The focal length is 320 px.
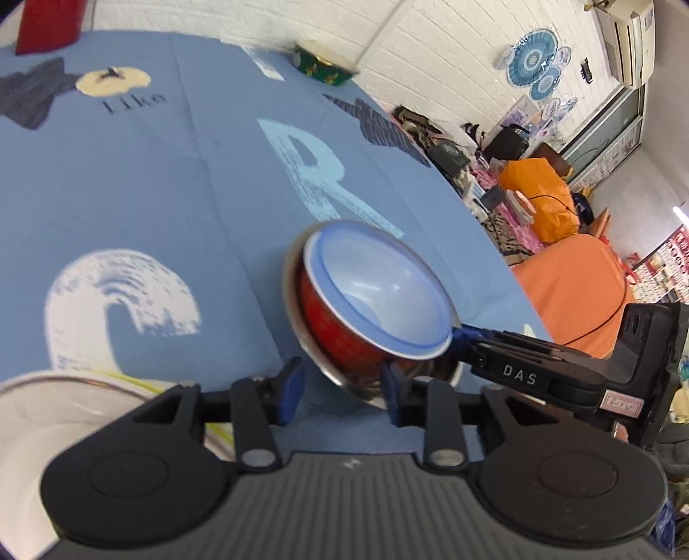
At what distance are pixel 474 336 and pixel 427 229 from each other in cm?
23.9

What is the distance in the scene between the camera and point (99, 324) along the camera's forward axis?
14.3cm

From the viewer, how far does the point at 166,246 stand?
197 millimetres

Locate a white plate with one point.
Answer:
(64, 401)

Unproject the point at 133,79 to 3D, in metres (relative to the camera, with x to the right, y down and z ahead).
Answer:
(-0.286, -0.266, 0.272)

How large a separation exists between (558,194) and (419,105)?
0.709 metres

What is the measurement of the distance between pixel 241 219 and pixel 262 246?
31 mm

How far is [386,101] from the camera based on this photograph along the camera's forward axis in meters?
0.898

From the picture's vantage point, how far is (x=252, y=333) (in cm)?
20.0

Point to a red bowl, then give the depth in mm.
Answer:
(339,331), 150 mm

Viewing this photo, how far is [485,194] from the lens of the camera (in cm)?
80.7

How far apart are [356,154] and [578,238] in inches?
30.08

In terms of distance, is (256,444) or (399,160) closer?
(256,444)

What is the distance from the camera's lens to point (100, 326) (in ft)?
0.468

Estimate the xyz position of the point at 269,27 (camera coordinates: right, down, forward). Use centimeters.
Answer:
(-19.0, -57.5, 52.1)

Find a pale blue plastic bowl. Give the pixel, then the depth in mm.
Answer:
(378,293), 217 mm

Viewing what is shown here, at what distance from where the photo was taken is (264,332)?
0.205 m

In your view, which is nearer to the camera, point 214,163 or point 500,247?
point 214,163

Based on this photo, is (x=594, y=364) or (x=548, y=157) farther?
(x=548, y=157)

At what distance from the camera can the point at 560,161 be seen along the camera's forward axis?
1527 mm
